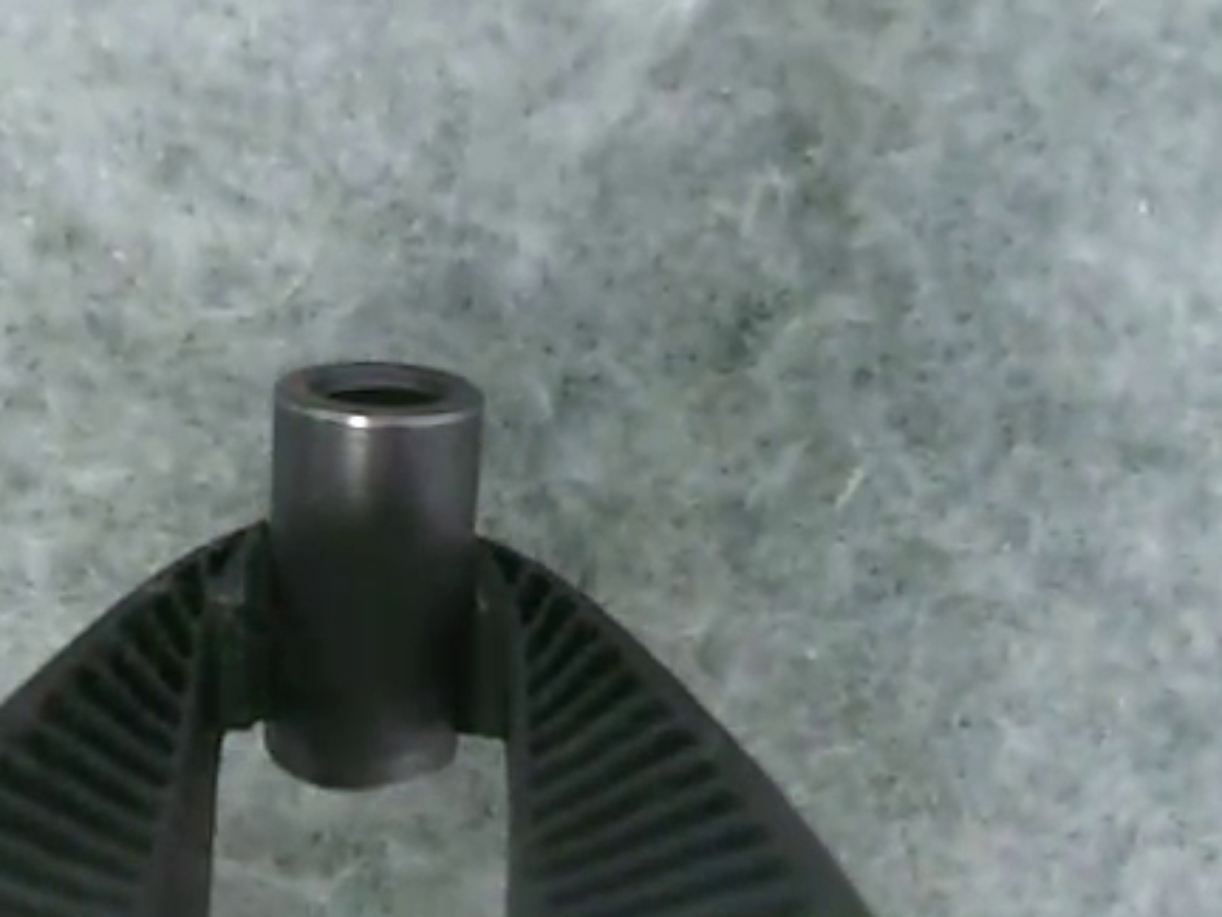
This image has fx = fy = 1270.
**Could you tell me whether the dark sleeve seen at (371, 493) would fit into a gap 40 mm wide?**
Yes.

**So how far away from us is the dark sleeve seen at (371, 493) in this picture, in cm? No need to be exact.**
11 cm.

